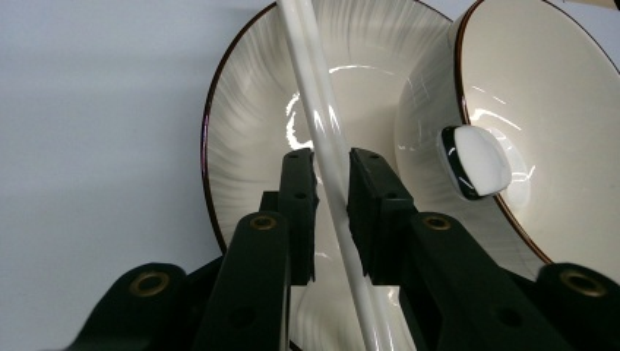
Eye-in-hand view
Q: Farther one, the long white chopstick at (326, 157) or the bowl at (540, 110)?
A: bowl
Q: What is the range offset of the spot at (584, 190) behind the spot at (41, 202)? I need it in cm.
A: 3.3
Q: Tell me how far into the scene the plate at (249, 110) sits, measured from the camera. I need it in cm.
A: 13.3
Q: Is the spot at (571, 120) less than 30 centimetres away from where the picture was taken?
A: yes
Q: What's the camera's distance to the spot at (338, 261)? I need it in cm.
A: 13.8
